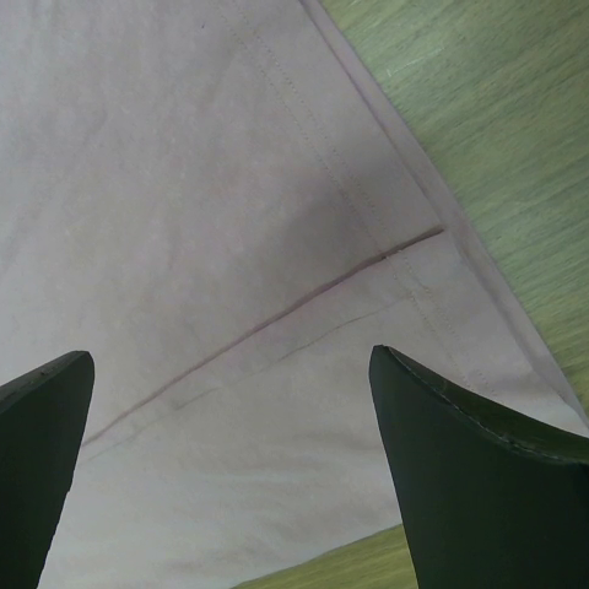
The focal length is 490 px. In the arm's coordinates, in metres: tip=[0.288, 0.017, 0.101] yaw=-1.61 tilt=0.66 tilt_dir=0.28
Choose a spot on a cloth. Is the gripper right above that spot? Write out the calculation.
Cloth: at (161, 187)
Where the gripper would land: (274, 298)
Error right in the image ~ -0.051 m
Error up in the image ~ 0.050 m
Image right, in the arm's axes = (cos(yaw), sin(yaw)) = (cos(-1.61), sin(-1.61)) = (-0.039, -0.999)
Image up, in the arm's axes = (-sin(yaw), cos(yaw)) = (0.999, -0.039)
Move = error right * image right + error up * image up = -0.051 * (-0.039, -0.999) + 0.050 * (0.999, -0.039) = (0.052, 0.049) m
Goal = tip + move = (0.288, 0.017) + (0.052, 0.049) = (0.340, 0.066) m
Distance to move = sqrt(0.052**2 + 0.049**2) = 0.071 m
Lined up (within 0.02 m)? 0.071 >= 0.02, so no
